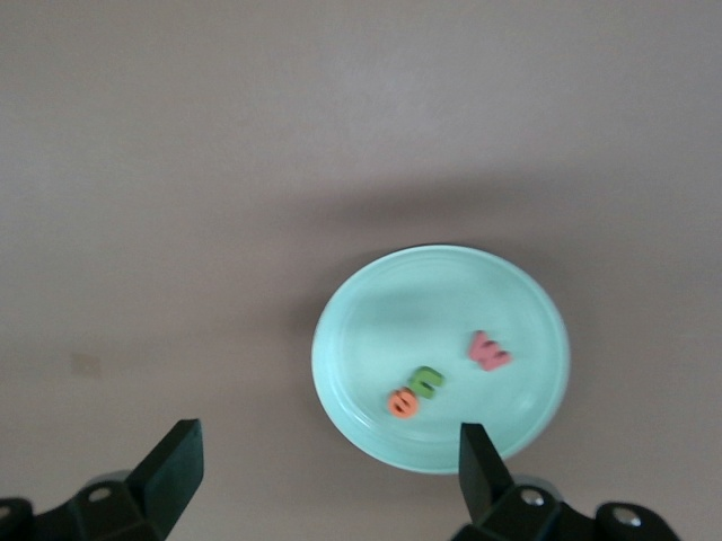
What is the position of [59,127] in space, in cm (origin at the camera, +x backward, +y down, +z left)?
(-35.3, -11.8, 24.9)

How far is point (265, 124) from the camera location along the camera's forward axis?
33.6cm

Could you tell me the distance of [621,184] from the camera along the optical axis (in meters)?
0.321

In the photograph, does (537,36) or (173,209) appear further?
(173,209)

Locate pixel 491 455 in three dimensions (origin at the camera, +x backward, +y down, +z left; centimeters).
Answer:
(-12.3, 5.2, -3.6)

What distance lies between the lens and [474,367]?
0.366m

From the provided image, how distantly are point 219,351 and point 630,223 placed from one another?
0.355 metres

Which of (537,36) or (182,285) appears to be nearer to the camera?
(537,36)

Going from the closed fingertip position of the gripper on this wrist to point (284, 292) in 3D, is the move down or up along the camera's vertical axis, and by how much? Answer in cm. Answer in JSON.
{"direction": "up", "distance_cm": 4.3}

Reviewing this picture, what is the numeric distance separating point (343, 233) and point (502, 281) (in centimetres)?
13.0

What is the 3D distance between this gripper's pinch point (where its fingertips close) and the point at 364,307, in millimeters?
200

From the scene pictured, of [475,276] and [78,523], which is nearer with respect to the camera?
[78,523]

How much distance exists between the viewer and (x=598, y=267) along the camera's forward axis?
1.110ft

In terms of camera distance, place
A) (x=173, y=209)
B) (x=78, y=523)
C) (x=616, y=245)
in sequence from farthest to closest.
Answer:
(x=173, y=209)
(x=616, y=245)
(x=78, y=523)

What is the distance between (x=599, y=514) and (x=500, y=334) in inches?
10.42

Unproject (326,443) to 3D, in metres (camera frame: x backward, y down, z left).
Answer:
(-0.407, 0.160, 0.035)

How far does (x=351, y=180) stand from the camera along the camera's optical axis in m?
0.340

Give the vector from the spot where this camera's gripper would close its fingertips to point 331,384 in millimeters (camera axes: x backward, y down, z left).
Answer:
(-206, 36, 17)

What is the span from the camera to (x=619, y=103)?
1.005ft

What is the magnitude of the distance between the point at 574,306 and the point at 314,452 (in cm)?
26.7

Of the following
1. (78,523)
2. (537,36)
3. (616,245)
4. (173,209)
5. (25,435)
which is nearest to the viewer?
(78,523)

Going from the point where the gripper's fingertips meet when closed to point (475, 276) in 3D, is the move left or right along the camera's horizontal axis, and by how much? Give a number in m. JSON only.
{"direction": "right", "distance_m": 0.098}

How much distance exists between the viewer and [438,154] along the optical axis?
329 millimetres

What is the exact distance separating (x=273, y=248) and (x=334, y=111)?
0.119 metres

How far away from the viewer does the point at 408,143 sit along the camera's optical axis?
328 mm

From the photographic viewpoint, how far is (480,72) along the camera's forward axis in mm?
310

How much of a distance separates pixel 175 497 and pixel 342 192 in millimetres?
255
